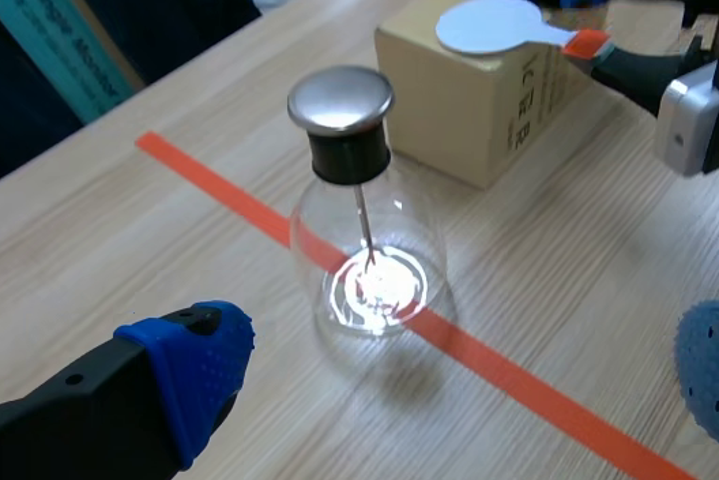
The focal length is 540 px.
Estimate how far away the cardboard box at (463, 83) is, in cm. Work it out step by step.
True size ≈ 13.6 cm
Endpoints: (401, 13), (523, 150)
Size in pixels = √((523 − 401)² + (150 − 13)²) = 183 px
Distance from the camera = focal length × true size / size in pixels = 540 × 13.6 / 183 = 40.1 cm
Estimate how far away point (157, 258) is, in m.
0.40
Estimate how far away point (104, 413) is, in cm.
7.4
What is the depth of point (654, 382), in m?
0.32
